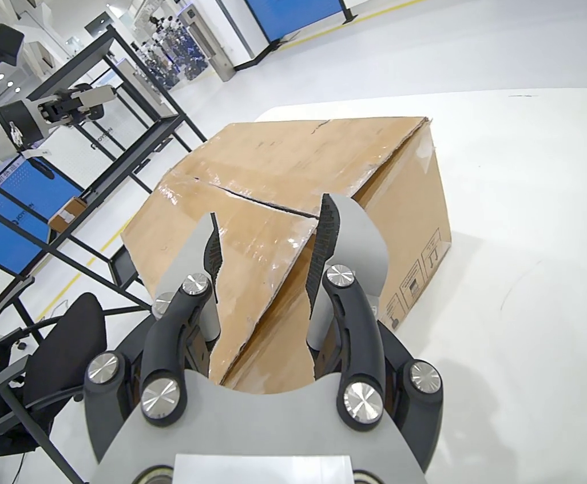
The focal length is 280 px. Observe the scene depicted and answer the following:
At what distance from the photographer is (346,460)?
5.5cm

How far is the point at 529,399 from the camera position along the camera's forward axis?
0.692 feet

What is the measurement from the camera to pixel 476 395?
22.8 cm

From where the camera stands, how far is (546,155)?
30.9 centimetres

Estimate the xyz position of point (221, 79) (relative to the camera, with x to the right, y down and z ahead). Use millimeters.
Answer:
(-1221, -2591, 4105)

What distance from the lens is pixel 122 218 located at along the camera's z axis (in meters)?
2.805

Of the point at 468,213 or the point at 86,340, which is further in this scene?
the point at 86,340

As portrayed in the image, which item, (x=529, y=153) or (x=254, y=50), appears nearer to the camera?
(x=529, y=153)

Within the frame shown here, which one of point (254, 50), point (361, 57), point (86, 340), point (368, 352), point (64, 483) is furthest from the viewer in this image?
point (254, 50)

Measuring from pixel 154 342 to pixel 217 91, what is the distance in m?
4.712

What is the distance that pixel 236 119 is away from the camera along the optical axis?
2.787 m

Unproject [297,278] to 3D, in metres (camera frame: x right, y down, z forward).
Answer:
(-0.001, 0.023, 0.170)

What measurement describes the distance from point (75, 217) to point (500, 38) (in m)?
2.364

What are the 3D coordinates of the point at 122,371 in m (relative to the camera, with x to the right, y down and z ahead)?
(-0.043, 0.033, 0.067)

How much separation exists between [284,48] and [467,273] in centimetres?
425.2

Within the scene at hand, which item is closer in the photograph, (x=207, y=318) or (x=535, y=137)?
(x=207, y=318)

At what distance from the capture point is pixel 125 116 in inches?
131.96

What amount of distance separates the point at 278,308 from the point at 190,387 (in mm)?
102

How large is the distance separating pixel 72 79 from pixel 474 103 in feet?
4.404

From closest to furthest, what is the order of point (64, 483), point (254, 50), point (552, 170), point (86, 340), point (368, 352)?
point (368, 352), point (552, 170), point (86, 340), point (64, 483), point (254, 50)

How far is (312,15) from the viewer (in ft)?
9.861

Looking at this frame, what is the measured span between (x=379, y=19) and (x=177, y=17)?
2.947 meters

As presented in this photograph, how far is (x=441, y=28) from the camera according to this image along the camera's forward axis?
180.5 cm
